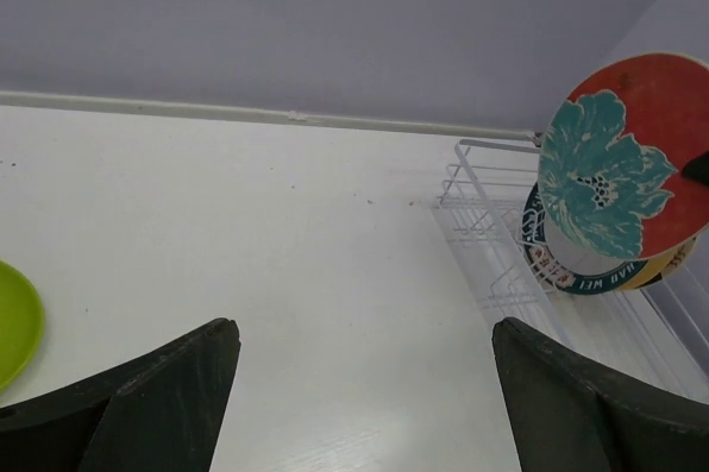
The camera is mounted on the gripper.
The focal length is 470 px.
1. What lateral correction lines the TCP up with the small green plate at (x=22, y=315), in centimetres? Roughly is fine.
29 to the left
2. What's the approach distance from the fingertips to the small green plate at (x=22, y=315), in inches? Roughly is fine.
5
